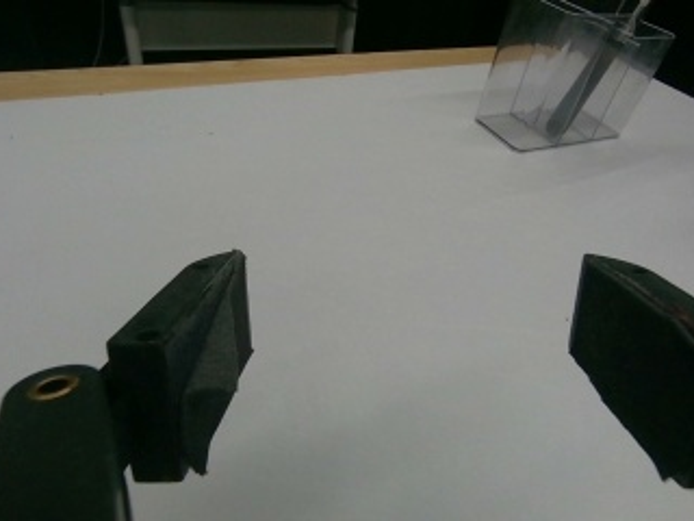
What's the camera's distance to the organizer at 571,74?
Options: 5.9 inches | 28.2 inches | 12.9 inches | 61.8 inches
12.9 inches
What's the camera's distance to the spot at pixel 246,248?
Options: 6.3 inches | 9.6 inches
9.6 inches
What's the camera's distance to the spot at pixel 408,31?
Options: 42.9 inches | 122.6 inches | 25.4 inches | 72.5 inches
72.5 inches
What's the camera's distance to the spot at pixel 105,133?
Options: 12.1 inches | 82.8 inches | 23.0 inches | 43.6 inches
12.1 inches
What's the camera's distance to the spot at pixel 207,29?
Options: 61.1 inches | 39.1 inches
61.1 inches
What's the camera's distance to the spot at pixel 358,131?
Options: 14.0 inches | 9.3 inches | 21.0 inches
14.0 inches
